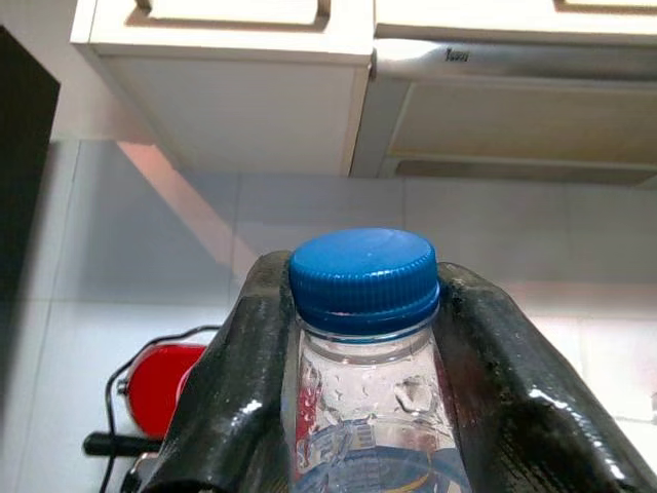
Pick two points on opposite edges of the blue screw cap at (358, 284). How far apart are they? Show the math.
Real size ~ 2.8 cm
Endpoints: (293, 293), (437, 275)
Apparent size = sqrt((437 - 293)**2 + (293 - 275)**2) = 145 px
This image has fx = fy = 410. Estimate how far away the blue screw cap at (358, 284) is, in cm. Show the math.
Distance = focal length * real size / apparent size = 410 * 2.8 / 145 = 7.9 cm
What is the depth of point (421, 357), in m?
0.078
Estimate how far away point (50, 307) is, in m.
0.664
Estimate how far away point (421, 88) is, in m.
0.500
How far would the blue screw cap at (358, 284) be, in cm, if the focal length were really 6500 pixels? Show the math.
Distance = focal length * real size / apparent size = 6500 * 2.8 / 145 = 125.5 cm
